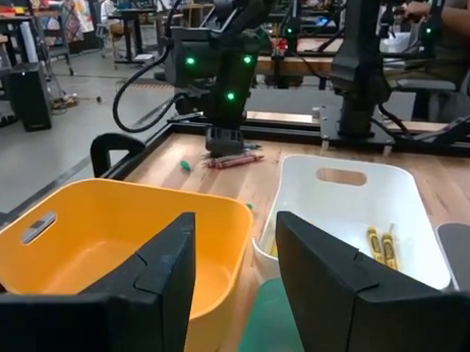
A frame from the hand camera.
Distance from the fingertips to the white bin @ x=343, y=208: 13.0 inches.
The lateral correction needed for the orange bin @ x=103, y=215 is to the left.
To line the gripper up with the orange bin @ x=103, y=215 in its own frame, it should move 5.1 inches to the left and 4.6 inches down.
